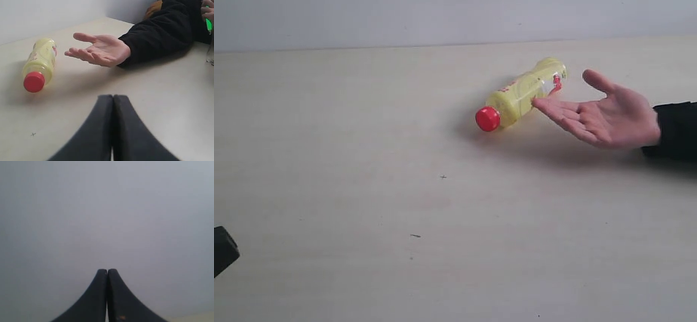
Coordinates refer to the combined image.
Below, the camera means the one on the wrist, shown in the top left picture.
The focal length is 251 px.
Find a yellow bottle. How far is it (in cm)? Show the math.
Location: (39, 62)
Opposite edges: (26, 62), (53, 69)
Apparent span = sqrt((53 - 26)^2 + (69 - 62)^2) = 28 px
True span: about 6.2 cm
Depth = focal length * true span / apparent span = 251 * 6.2 / 28 = 55.6 cm
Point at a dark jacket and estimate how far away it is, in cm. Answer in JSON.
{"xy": [174, 21], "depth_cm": 80.0}
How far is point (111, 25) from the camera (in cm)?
104.4
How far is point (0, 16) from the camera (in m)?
0.742
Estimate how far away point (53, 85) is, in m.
0.575
